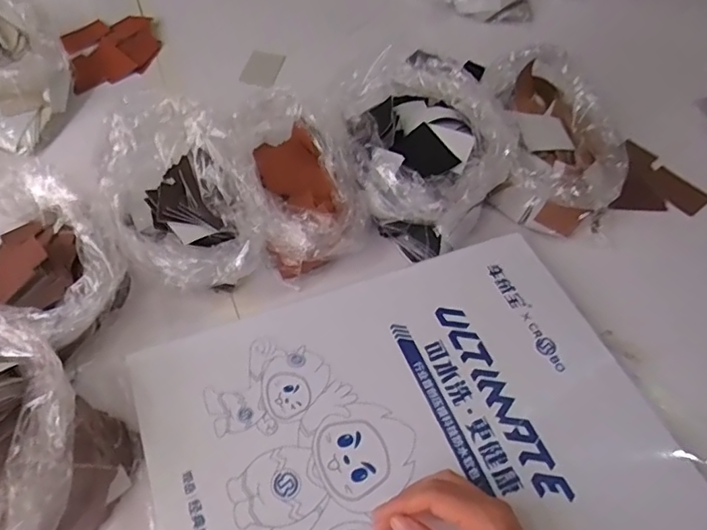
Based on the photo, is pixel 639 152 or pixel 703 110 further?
pixel 703 110

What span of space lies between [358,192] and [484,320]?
183mm

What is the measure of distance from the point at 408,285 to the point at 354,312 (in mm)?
61

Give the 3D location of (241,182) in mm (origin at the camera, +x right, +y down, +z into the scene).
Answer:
(-110, -81, 524)

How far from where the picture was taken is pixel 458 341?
1.634 feet

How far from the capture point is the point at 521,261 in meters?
0.545

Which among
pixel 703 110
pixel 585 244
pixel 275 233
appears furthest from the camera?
pixel 703 110

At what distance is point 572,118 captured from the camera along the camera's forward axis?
63.8 centimetres

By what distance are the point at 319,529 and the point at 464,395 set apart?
6.39 inches

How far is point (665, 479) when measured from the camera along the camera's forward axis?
0.431 meters

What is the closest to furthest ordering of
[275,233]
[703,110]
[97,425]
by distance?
[97,425]
[275,233]
[703,110]

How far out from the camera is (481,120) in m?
0.569

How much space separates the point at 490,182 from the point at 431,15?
42.4 centimetres

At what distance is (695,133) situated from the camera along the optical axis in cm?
72.3

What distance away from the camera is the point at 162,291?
524 mm

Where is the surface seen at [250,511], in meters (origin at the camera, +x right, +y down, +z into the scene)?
(-0.079, 0.188, 0.407)

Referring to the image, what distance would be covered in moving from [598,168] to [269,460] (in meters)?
0.456

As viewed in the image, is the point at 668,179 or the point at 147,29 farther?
the point at 147,29

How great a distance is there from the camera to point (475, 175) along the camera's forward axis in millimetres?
529

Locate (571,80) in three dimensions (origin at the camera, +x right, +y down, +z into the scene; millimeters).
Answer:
(255, -216, 634)

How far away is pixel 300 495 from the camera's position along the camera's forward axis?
1.365 feet

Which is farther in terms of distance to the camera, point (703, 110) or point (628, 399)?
point (703, 110)

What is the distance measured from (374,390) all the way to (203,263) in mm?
195
